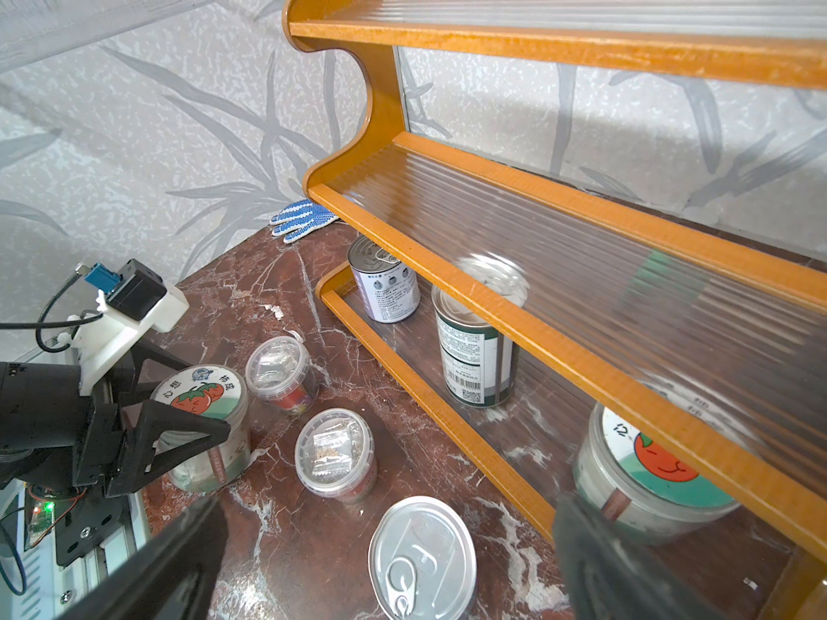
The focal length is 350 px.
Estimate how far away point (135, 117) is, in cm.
55.1
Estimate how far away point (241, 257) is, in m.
0.636
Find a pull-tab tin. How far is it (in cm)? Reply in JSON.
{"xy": [420, 553], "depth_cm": 24.9}
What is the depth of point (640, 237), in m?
0.253
